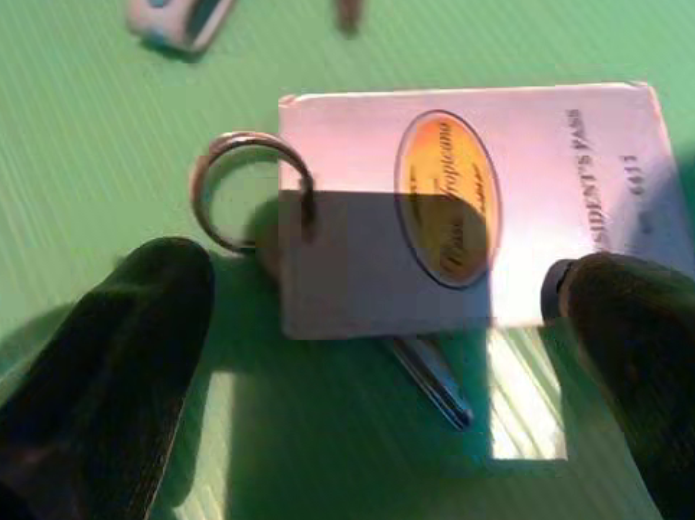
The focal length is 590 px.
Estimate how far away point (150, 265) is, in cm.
8.7
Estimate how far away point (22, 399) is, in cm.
6.2
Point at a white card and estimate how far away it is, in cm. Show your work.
Pixel: (477, 216)
Edges: (280, 218), (682, 203)
Size in pixels = √((682 - 280)² + (218 - 203)²) = 402 px
Actual size ≈ 7.7 cm
Distance from the camera = focal length · actual size / size in pixels = 590 · 7.7 / 402 = 11.3 cm
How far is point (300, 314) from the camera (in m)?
0.106
